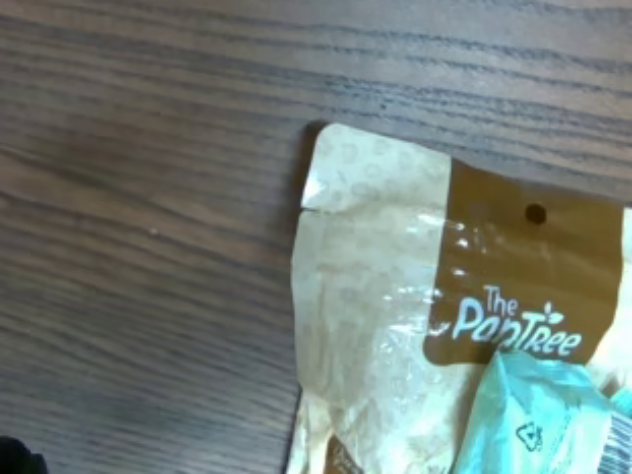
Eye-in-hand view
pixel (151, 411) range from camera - 235 millimetres
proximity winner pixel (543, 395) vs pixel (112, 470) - pixel (543, 395)
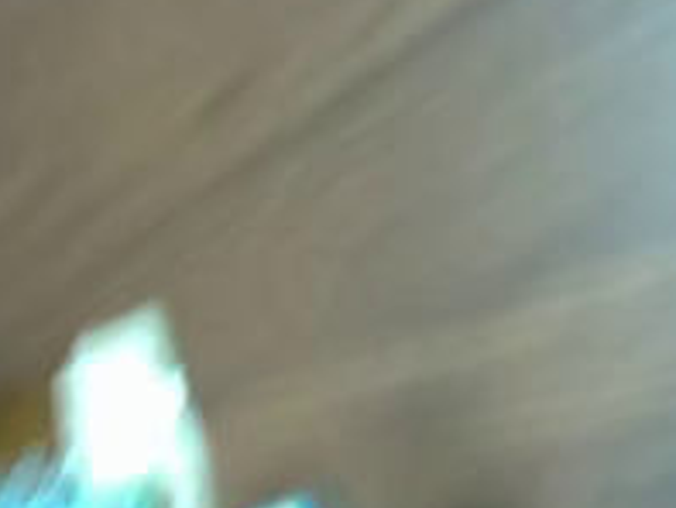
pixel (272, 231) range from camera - 454 millimetres
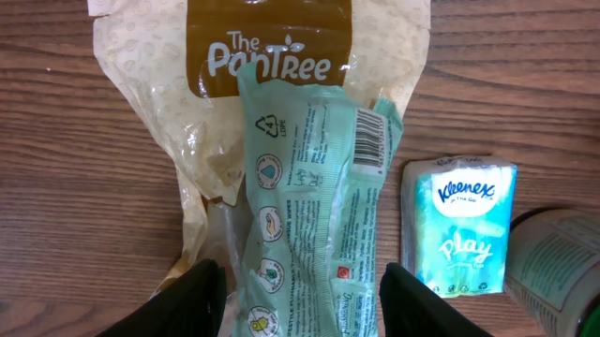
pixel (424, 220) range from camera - 155 millimetres
